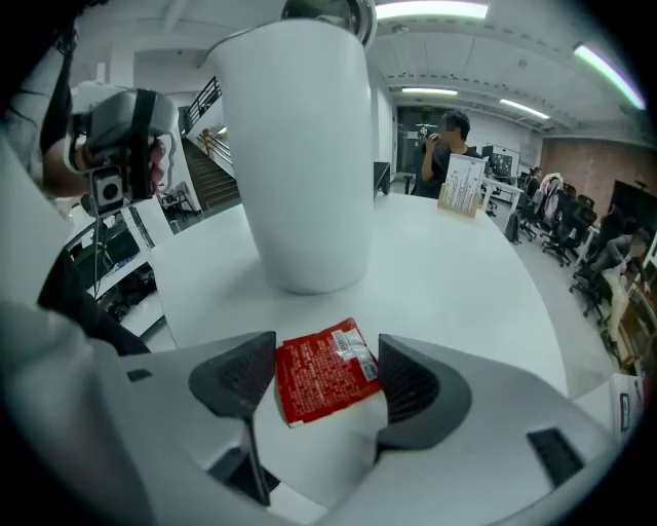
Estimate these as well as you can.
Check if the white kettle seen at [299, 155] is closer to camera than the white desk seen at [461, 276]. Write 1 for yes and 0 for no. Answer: 1
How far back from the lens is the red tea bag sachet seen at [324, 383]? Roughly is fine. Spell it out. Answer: Three inches.
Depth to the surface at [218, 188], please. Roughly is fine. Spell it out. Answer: One hundred twenty-six inches.
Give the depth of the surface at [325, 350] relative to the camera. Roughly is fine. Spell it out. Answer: Four inches.
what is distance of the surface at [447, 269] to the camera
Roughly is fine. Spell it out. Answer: Seven inches.
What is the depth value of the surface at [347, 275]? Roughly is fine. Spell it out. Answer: Six inches.
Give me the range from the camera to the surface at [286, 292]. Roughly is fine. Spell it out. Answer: Seven inches.
